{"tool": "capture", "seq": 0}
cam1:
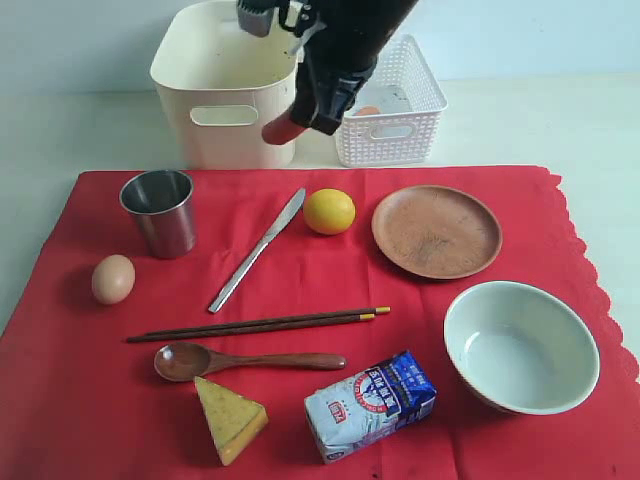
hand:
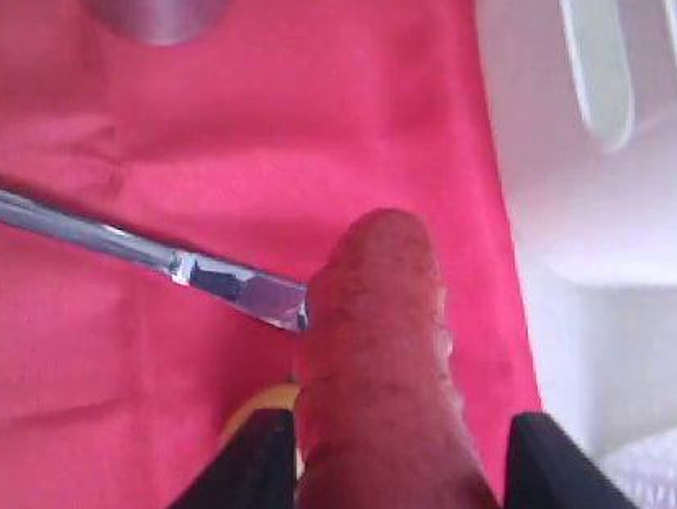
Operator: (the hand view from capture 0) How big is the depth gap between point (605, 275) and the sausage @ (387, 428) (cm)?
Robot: 14.8 centimetres.
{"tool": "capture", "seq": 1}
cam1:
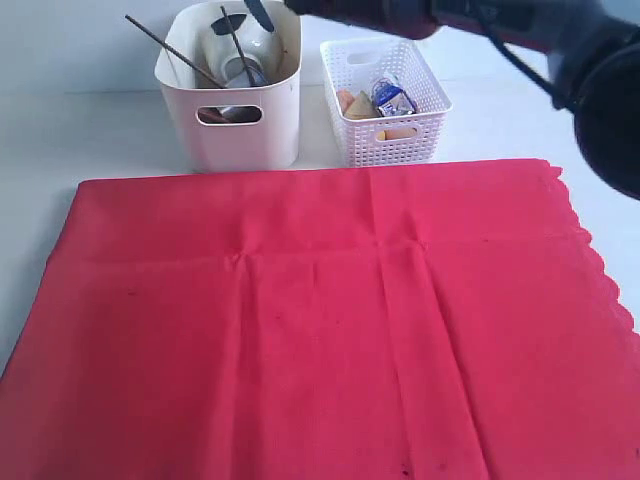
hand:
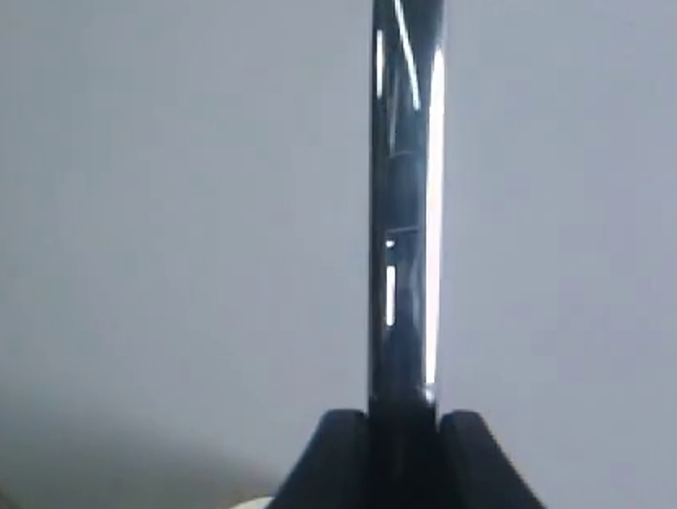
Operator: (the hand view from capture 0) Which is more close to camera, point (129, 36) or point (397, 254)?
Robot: Point (397, 254).
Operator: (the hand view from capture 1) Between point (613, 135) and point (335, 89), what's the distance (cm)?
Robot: 10.3 centimetres.
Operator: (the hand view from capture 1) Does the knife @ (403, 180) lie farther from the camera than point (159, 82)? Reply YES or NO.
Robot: NO.
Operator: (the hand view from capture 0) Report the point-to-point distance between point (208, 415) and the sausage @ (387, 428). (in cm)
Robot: 17.6 centimetres.
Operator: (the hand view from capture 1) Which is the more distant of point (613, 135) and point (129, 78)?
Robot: Point (129, 78).
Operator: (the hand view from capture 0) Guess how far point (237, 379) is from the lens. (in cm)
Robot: 28.6 centimetres.
